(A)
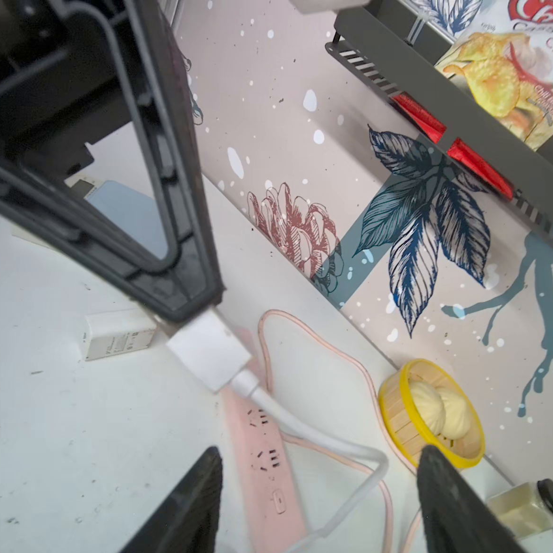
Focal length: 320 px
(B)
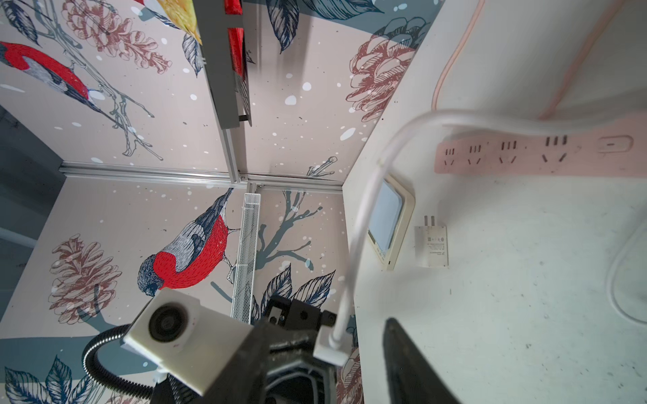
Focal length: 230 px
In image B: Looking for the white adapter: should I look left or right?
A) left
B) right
B
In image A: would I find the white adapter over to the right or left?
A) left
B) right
A
